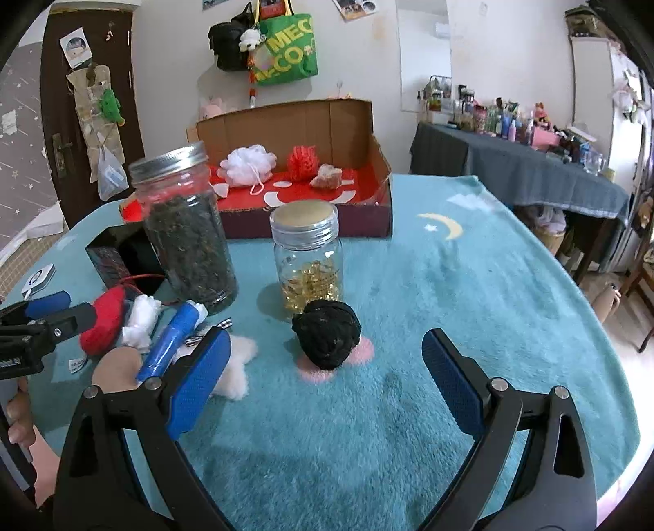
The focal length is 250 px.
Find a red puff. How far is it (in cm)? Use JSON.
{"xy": [303, 163], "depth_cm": 38.6}
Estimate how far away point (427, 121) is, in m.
1.121
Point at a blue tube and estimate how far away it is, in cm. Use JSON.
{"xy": [182, 325], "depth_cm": 15.0}
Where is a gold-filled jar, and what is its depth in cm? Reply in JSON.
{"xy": [305, 227], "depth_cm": 13.4}
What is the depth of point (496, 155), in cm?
63.0
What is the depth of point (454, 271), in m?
0.209
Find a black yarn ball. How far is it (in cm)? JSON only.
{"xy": [328, 329], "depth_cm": 13.4}
